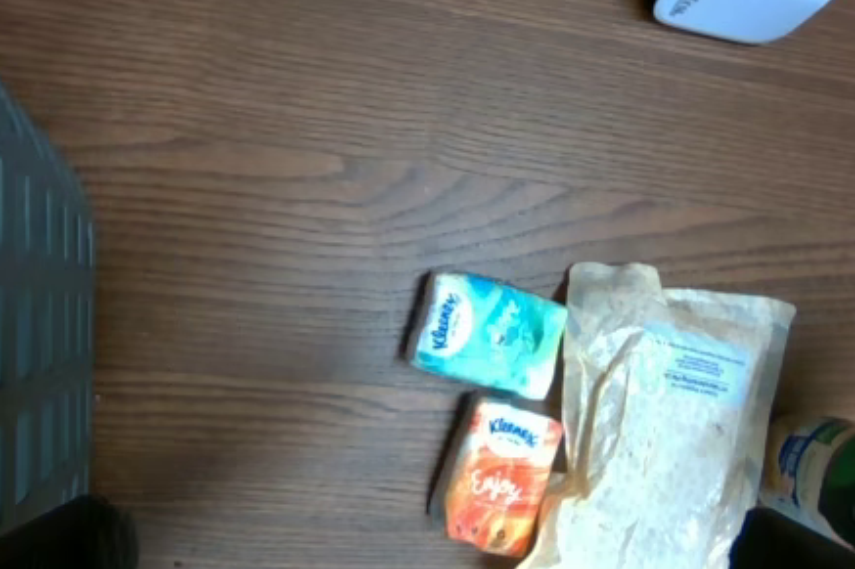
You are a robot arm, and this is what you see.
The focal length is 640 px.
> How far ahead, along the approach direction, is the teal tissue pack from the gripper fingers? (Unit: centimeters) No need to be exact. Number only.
22
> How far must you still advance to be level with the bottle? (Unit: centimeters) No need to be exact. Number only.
20
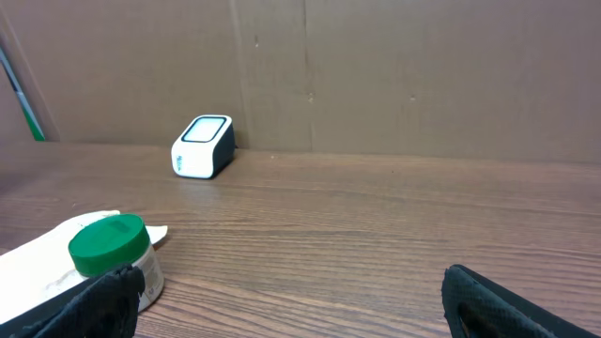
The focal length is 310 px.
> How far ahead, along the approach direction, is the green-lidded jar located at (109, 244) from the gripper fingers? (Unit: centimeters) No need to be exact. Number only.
15
